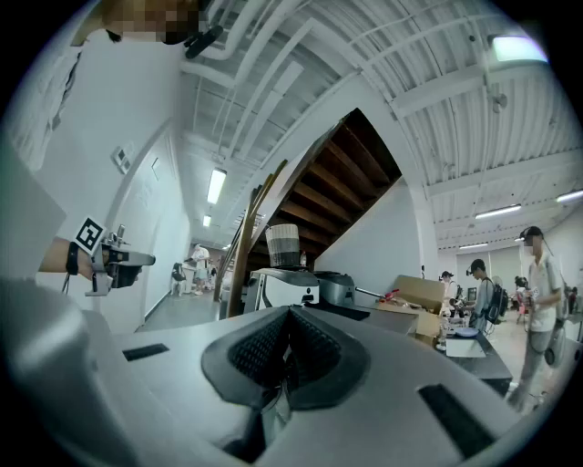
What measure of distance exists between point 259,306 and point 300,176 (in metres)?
1.314

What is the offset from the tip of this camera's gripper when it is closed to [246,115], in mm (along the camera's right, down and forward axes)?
(-389, -1121, 840)

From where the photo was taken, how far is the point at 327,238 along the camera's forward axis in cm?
233.5

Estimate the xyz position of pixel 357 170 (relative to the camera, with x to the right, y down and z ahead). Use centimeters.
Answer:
(81.6, -82.4, 150.8)

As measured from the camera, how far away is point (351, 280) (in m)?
1.661

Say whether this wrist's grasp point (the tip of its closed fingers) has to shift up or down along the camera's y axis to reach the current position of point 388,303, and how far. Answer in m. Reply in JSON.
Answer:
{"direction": "down", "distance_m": 0.516}

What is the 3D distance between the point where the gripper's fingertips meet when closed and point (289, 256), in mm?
1252

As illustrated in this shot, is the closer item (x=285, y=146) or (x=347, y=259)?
(x=285, y=146)

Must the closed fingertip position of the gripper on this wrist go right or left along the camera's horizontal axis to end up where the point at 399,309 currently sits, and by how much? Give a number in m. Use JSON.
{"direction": "right", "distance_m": 0.819}

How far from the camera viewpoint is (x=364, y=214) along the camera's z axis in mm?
2005

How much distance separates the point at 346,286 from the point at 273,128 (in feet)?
6.893

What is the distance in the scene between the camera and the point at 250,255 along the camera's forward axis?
209.2 cm

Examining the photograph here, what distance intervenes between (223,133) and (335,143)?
1.233 metres

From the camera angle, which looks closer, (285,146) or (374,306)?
(374,306)

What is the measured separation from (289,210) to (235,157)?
966mm

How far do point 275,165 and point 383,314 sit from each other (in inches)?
73.92

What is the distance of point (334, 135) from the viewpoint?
1.179 metres

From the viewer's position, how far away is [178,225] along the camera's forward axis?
249.7 centimetres

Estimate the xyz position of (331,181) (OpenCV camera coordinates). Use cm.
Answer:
(46.3, -63.9, 150.8)

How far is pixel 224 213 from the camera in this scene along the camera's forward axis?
11.874 ft

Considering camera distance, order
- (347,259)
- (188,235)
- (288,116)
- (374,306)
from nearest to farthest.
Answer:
(374,306) → (288,116) → (347,259) → (188,235)

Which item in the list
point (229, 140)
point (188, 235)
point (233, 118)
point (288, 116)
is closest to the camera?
point (233, 118)

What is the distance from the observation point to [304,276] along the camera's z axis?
119.0 centimetres

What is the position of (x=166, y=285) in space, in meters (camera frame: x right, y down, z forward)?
(-2.724, 1.049, 2.290)

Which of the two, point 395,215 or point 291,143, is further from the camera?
point 395,215

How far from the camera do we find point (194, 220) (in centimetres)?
365.9

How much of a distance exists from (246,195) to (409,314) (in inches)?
115.38
